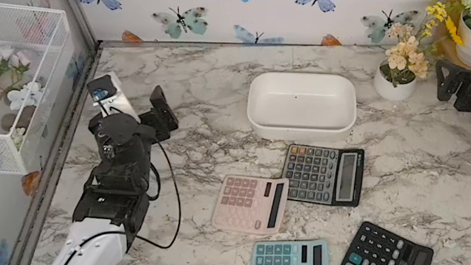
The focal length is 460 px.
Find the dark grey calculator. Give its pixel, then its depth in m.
(331, 175), 0.963 m
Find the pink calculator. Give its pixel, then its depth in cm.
(250, 203), 92.2 cm
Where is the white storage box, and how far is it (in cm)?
(283, 107), 108.8 cm
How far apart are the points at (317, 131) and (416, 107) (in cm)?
28.0
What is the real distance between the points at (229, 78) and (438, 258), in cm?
63.1
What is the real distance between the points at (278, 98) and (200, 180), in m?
0.279
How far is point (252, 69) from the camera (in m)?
1.186
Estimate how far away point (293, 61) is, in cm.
120.4
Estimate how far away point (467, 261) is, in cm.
87.1
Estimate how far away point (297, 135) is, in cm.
102.1
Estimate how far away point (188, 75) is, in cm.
117.2
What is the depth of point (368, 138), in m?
1.047
